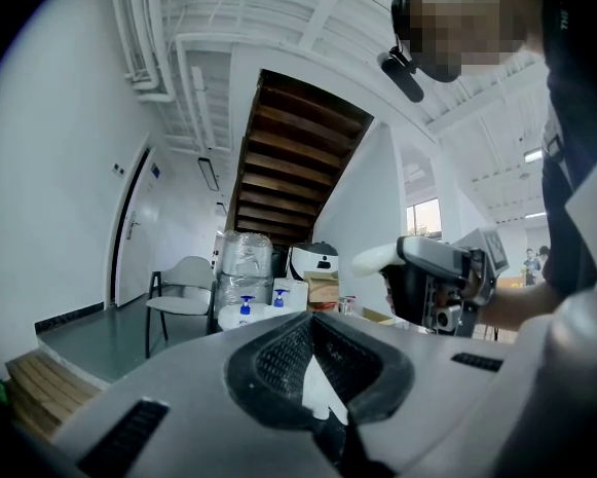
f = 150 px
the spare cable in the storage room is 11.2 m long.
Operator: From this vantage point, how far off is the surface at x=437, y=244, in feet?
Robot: roughly 0.4ft
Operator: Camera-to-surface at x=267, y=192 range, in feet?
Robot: roughly 7.2ft
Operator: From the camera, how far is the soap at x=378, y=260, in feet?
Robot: roughly 0.5ft
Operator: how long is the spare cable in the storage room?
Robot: 11.2 m
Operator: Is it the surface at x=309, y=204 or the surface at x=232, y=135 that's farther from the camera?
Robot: the surface at x=309, y=204
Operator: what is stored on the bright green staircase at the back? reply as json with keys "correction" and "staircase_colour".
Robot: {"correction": "the staircase isn't bright green, and it's seen from underneath, so nothing on it is visible", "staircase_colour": "dark brown"}
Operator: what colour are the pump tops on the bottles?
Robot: blue
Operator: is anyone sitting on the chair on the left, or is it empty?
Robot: it's empty
